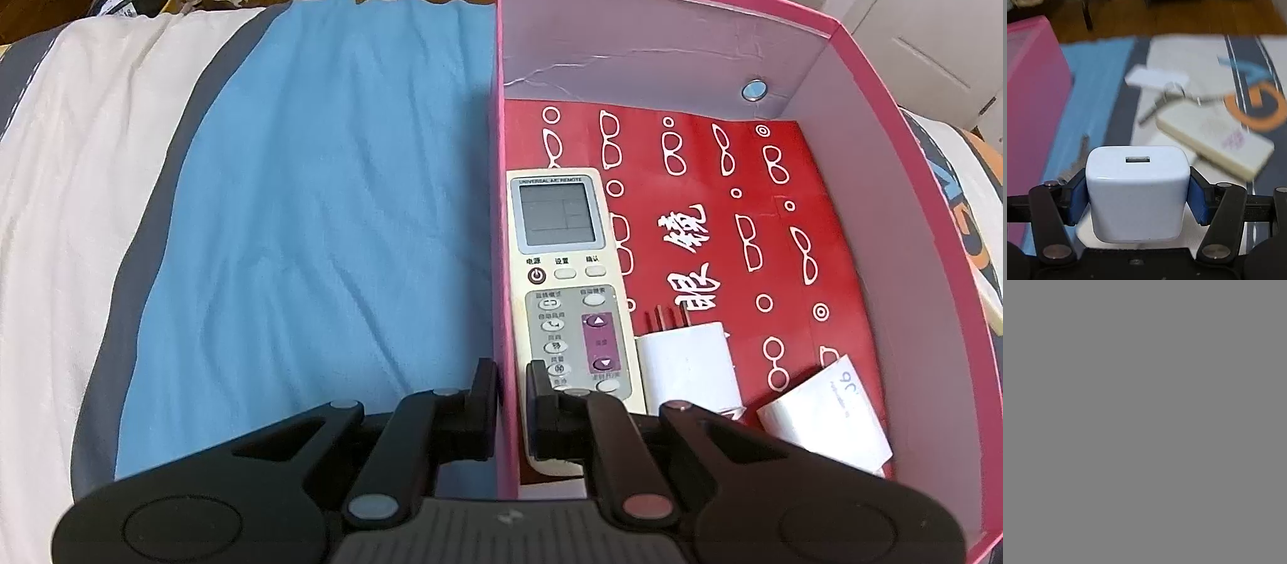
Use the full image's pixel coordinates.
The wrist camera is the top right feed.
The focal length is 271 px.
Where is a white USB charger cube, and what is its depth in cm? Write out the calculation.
Pixel: (1136, 188)
Edge pixels: (1088, 195), (1187, 195)
Apparent size = 1187 − 1088 = 99 px
Physical size ≈ 4.5 cm
Depth = focal length × physical size / apparent size = 271 × 4.5 / 99 = 12.3 cm
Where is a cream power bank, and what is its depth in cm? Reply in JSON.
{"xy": [1216, 142], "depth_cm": 24.2}
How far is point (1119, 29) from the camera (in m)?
1.345
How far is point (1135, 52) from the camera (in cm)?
41.8
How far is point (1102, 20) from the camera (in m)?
1.445
